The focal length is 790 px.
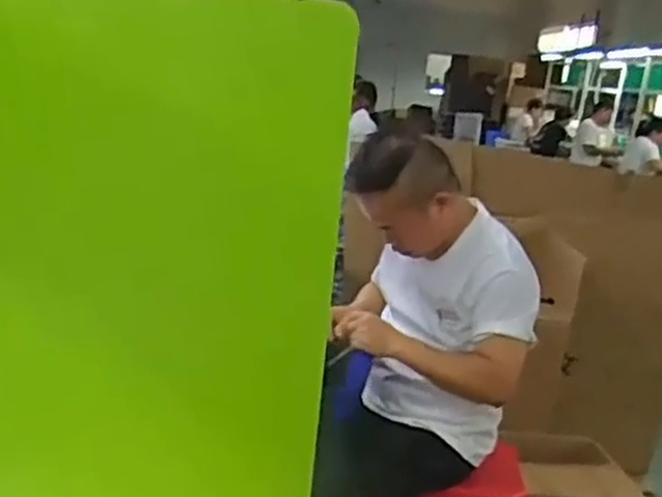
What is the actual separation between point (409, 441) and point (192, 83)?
3.516ft

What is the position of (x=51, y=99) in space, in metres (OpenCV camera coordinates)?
(-0.225, -0.119, 0.642)

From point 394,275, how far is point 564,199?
0.85 metres

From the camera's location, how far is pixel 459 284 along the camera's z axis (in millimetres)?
1486

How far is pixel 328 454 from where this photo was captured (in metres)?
1.52

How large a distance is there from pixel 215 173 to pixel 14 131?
0.16 meters

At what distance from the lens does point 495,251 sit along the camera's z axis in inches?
57.71

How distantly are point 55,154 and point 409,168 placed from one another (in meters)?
0.84

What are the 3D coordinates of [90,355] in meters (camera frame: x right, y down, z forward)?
(-0.212, 0.095, 0.689)

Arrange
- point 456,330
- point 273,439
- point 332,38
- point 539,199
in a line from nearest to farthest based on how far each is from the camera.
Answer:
point 332,38 < point 273,439 < point 456,330 < point 539,199

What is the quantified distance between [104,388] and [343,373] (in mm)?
853

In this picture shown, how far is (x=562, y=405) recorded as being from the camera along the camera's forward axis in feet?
7.89

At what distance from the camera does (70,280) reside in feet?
2.21

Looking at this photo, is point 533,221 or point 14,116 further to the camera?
point 533,221

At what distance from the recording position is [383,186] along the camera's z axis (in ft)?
4.69

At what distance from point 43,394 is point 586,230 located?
1899 mm

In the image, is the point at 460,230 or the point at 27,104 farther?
the point at 460,230

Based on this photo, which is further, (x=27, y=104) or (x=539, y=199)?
(x=539, y=199)

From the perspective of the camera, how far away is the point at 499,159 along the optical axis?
2333 millimetres

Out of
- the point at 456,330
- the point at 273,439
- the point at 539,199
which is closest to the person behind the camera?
the point at 273,439

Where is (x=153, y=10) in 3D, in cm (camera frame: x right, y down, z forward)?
(-13.8, -18.4, 62.7)

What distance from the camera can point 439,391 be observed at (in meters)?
1.51

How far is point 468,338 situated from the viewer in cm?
146.9
